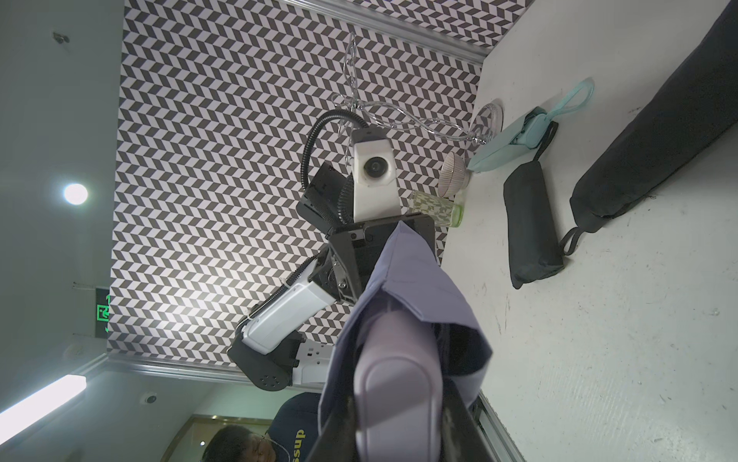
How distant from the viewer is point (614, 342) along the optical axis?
9.85 inches

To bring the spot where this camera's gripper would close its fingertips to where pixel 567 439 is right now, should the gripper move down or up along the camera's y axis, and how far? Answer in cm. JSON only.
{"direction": "down", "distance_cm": 15.2}

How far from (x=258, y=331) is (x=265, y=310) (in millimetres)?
34

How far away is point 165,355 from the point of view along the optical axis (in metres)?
0.774

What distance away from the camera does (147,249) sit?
71.5 centimetres

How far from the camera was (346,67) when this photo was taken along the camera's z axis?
0.695 metres

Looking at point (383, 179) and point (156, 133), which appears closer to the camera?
point (383, 179)

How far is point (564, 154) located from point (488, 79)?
1.301 feet

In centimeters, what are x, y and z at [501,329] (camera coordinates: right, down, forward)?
(19.8, 14.1, 43.0)

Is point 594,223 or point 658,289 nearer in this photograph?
point 658,289

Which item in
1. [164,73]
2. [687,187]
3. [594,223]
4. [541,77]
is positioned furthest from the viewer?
[164,73]

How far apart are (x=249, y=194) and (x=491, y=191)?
0.626 meters

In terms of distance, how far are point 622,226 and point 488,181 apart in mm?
313

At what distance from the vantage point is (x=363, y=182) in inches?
9.19

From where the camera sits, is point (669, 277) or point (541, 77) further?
point (541, 77)

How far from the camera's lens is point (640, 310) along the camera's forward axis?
0.233m

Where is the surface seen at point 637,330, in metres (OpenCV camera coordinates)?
(0.231, 0.078, 0.233)

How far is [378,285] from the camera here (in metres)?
0.092

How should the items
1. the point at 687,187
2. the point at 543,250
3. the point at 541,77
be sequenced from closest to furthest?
the point at 687,187
the point at 543,250
the point at 541,77

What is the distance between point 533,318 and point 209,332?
0.857 metres

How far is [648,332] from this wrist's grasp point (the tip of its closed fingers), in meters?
0.266

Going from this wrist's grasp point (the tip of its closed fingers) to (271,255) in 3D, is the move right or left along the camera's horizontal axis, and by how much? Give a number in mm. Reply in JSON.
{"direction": "left", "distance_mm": 325}

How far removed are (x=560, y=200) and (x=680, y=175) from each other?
0.129m

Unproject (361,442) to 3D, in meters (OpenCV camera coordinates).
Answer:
(-0.006, 0.053, 0.072)

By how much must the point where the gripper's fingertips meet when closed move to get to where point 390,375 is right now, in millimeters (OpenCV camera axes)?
(2, -16, -26)

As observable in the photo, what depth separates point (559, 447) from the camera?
28.7 centimetres

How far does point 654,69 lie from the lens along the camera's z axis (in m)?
0.257
